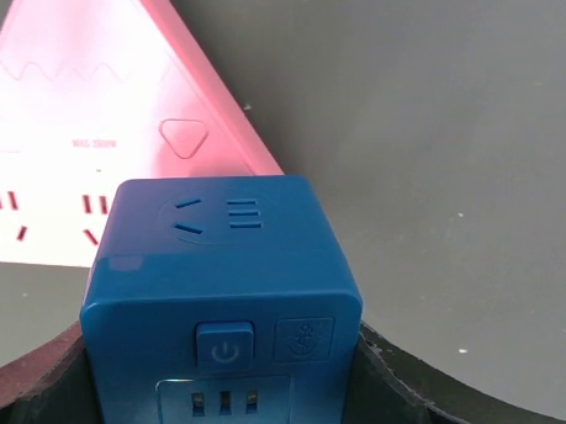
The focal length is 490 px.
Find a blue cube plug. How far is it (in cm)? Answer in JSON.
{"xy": [221, 330], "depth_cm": 9.9}
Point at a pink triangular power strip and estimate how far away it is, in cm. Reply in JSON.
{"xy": [91, 96], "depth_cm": 15.7}
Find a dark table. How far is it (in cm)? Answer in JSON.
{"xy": [486, 133], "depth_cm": 19.1}
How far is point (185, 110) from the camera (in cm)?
15.8
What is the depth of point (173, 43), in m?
0.150
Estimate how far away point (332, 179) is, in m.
0.202
